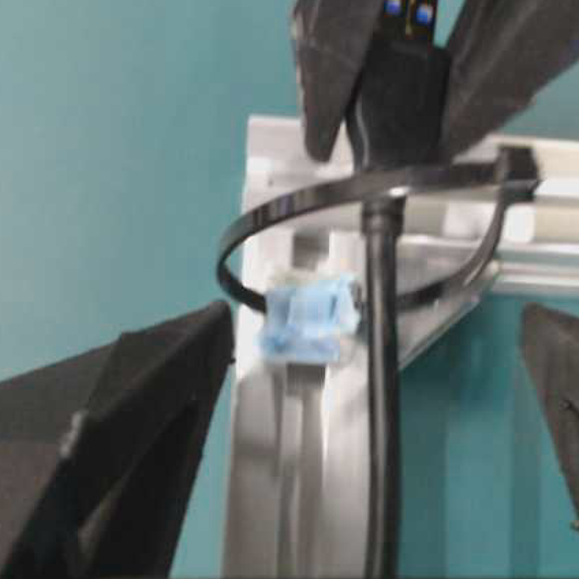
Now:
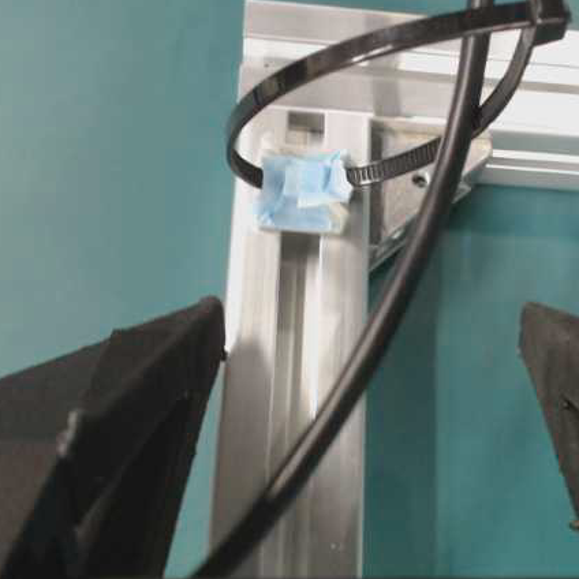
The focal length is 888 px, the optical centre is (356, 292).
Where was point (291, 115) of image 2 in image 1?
[296, 239]
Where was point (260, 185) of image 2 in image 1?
[263, 313]
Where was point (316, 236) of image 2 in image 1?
[322, 367]
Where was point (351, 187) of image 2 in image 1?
[359, 317]
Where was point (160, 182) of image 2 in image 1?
[163, 300]
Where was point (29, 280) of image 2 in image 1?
hidden
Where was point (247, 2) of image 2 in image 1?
[251, 121]
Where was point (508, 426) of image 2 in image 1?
[525, 551]
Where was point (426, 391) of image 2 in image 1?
[439, 515]
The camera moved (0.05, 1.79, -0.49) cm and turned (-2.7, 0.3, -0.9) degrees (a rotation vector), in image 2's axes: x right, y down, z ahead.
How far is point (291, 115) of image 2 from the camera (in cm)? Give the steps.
In image 1: (296, 239)
Lens distortion: small
Corrected for the turn = (296, 239) rotated by (2.7, -0.3, 0.9) degrees = (292, 196)
Disparity in y = 196 − 115 = 81 px
Pixels from centre = 196 − 292 = -96 px
Depth = (focal length × move down − pixels from centre × move ahead) / disparity = (888 × 1.79 − (-96) × (-0.49)) / 81 = (1589.52 − 47.04) / 81 = 1542.48 / 81 = 19.0 cm
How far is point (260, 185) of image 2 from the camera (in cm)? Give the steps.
In image 1: (263, 313)
Lens distortion: small
Corrected for the turn = (263, 313) rotated by (2.7, -0.3, 0.9) degrees = (258, 270)
Disparity in y = 270 − 185 = 85 px
Pixels from centre = 270 − 292 = -22 px
Depth = (focal length × move down − pixels from centre × move ahead) / disparity = (888 × 1.79 − (-22) × (-0.49)) / 85 = (1589.52 − 10.78) / 85 = 1578.74 / 85 = 18.6 cm
